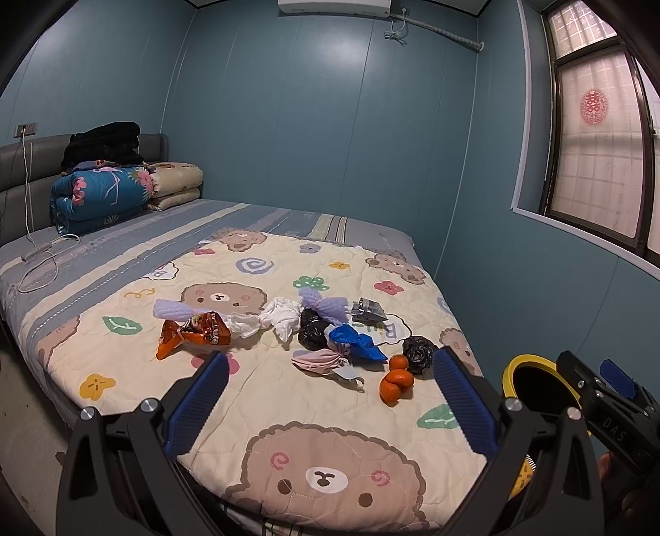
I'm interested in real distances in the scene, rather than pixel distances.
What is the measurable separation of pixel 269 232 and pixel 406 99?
4.640 ft

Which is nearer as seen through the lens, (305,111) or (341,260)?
(341,260)

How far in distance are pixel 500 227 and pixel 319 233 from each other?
3.146 ft

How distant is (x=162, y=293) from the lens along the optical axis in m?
0.510

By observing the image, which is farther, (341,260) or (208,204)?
(208,204)

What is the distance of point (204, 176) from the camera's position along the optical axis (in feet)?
6.261

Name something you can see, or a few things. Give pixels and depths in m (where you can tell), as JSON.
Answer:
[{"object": "blue plastic bag", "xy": [357, 345], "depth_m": 0.419}, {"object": "folded floral duvet", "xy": [98, 193]}, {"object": "small silver packet", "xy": [368, 309], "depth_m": 0.539}, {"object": "window", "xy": [594, 136]}, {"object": "pink face mask", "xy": [319, 360], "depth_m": 0.418}, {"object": "orange snack wrapper", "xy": [193, 335], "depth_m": 0.363}]

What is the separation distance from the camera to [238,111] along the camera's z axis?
5.424 ft

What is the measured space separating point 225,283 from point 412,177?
62.23 inches

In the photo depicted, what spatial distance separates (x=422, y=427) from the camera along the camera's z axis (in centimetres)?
30.4

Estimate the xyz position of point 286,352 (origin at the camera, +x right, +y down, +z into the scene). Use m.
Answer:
(-0.079, 0.131, 0.442)

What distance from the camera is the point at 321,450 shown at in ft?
0.848

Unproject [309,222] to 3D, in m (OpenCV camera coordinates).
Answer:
(-0.122, -0.356, 1.555)

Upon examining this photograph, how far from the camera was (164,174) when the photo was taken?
1385 millimetres

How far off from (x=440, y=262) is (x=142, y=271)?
1940 mm

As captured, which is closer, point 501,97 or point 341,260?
point 341,260

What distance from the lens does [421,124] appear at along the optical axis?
4.980 ft

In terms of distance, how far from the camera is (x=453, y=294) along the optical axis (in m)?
1.515
